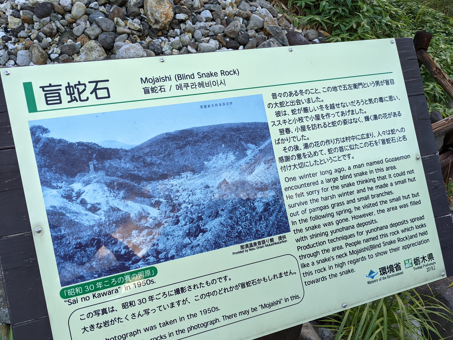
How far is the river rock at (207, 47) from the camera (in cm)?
348.0
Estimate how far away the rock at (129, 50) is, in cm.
340.0
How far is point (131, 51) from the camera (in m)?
3.325
